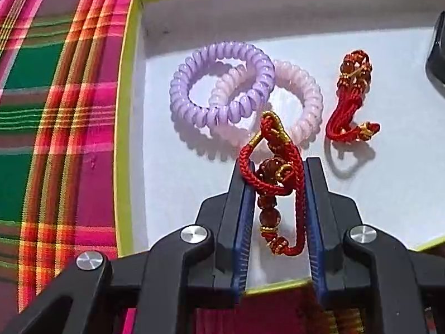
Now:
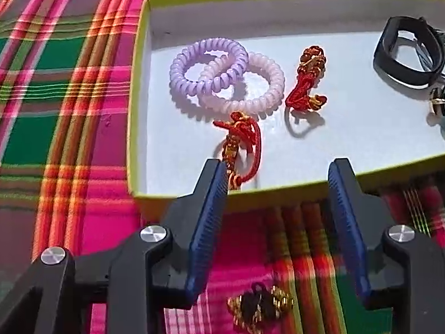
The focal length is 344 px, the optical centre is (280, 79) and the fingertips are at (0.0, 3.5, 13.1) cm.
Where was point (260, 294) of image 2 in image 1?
out of view
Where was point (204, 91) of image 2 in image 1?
[218, 122]
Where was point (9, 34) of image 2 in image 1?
out of view
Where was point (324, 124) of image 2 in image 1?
[374, 158]
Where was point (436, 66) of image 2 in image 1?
out of view
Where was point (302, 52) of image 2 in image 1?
[342, 59]
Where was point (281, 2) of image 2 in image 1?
out of view
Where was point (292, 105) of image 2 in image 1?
[336, 136]
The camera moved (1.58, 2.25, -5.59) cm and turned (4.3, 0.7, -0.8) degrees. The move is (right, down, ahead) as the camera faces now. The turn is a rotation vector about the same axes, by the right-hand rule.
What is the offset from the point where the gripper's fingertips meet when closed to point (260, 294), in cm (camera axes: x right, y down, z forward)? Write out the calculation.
Same point in image 1: out of view, so can't triangulate
Estimated depth ≈ 13.2 cm
Right of the camera ≈ -0.9 cm
Down from the camera ≈ 9.7 cm
From the fingertips = (right, down, depth) - fingertips = (-0.9, 9.7, 13.2) - (0.0, 3.5, 13.1) = (-0.9, 6.2, 0.1) cm
Is that point where the fingertips would close? no
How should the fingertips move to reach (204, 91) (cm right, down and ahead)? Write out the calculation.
Same point in image 1: (218, 122)
Lens distortion: small
Without the rotation = (218, 122) rotated by (-4.3, -0.7, 0.8) degrees = (212, 148)
Shift in y = 148 - 91 = 57 px
Pixels from centre = 148 - 79 = 69 px
Depth = (focal length · move down - pixels from centre · move ahead) / shift = (344 · 2.25 - 69 · (-5.59)) / 57 = (774 - (-385.71)) / 57 = 1159.71 / 57 = 20.3 cm
Right of the camera = (x - centre x) · depth / focal length = (204 - 280) · 20.3 / 344 = -4.5 cm
Down from the camera = (y - centre y) · depth / focal length = (91 - 79) · 20.3 / 344 = 0.7 cm
From the fingertips = (right, down, depth) - fingertips = (-4.5, 0.7, 20.3) - (0.0, 3.5, 13.1) = (-4.5, -2.8, 7.2) cm
Is that point where the fingertips would close? no
